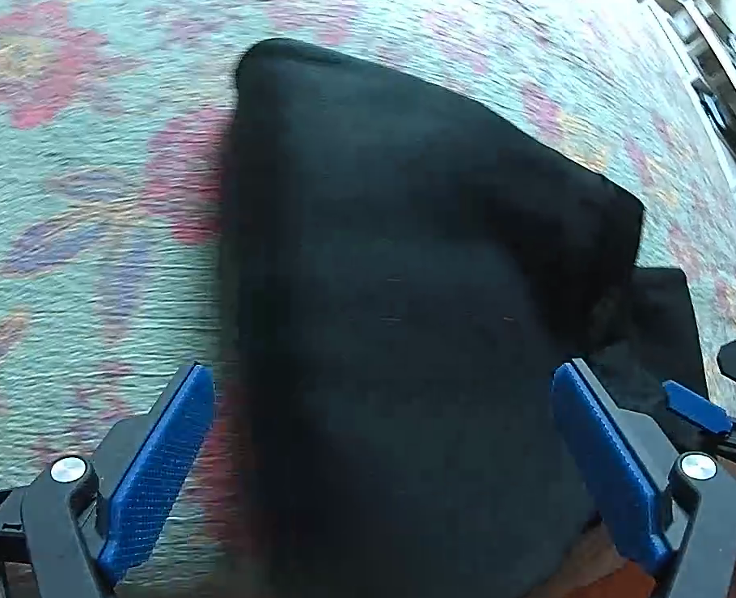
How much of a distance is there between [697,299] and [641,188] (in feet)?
0.43

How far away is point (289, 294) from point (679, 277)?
30.7 cm

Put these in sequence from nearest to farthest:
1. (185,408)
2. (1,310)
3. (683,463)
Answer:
(683,463) < (185,408) < (1,310)

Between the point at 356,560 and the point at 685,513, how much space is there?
0.10 meters

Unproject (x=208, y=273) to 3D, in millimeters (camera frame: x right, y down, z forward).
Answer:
(-58, -8, 174)

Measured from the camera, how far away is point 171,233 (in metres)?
0.17

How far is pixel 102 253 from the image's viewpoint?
0.499 ft

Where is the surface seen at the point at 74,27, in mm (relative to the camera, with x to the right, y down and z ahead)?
(-131, -113, 164)

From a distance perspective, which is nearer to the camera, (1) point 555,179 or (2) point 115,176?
(2) point 115,176

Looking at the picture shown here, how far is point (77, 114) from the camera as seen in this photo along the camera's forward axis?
0.16m

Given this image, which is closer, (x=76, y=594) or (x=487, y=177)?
(x=76, y=594)

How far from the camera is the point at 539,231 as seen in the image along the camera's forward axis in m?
0.21

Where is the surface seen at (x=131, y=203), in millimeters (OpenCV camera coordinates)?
(-86, -32, 163)

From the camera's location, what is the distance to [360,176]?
0.17 metres

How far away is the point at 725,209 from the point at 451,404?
0.71m

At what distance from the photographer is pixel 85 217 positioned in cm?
15.1

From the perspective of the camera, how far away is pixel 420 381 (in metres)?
0.16

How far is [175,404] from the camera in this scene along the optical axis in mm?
98

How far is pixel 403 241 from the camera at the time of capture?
172mm

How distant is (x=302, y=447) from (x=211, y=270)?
0.242 feet

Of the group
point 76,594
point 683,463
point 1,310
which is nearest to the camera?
point 76,594

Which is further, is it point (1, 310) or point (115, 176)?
point (115, 176)

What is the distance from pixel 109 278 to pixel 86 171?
0.139 feet
